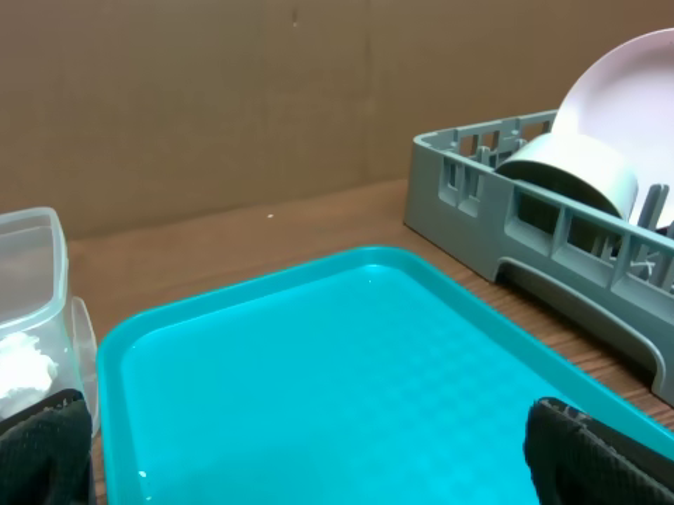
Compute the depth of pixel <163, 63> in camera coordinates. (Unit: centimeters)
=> 51.1 centimeters
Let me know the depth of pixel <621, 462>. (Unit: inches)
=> 2.8 inches
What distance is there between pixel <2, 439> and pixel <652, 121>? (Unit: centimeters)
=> 53.5 centimeters
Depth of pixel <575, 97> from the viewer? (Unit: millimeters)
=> 493 millimeters
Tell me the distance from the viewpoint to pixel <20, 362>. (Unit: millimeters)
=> 252 millimeters
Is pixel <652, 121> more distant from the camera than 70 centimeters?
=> Nope
